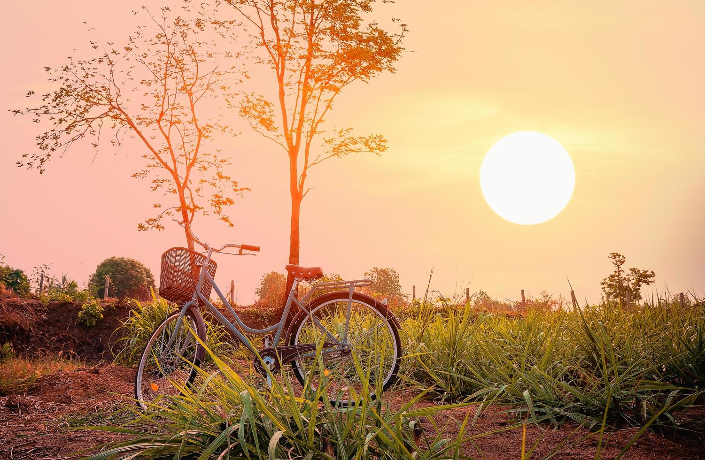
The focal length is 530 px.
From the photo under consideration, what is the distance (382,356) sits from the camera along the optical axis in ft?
7.70

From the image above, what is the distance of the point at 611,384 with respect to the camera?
333cm

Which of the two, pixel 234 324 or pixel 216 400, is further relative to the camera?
pixel 234 324

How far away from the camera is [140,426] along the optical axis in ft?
10.1

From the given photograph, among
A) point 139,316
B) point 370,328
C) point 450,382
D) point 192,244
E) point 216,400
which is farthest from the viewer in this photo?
point 192,244

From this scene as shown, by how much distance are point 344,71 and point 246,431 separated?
17.8m

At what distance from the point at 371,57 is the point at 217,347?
572 inches

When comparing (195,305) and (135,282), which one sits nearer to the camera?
(195,305)

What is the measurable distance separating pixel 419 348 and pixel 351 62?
15938 millimetres

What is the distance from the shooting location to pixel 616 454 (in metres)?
2.71

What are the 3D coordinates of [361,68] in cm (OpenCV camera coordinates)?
(32, -575, 1905)

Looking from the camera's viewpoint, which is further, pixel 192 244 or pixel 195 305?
pixel 192 244

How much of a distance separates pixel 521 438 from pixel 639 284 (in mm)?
20372

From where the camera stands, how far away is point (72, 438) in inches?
132

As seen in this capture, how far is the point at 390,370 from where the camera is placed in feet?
14.2

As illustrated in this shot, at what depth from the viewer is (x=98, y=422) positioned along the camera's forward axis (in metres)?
3.96

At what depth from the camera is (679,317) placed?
4918mm

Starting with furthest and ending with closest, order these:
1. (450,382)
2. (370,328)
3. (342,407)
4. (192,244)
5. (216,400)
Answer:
(192,244)
(370,328)
(450,382)
(216,400)
(342,407)

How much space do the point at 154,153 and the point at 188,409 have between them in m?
18.9

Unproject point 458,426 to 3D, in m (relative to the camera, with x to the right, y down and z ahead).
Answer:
(0.61, 1.14, 3.10)

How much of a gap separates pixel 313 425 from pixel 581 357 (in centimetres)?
287

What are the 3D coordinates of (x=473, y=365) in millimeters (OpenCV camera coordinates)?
(932, 1050, 4129)

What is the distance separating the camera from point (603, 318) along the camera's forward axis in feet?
17.0
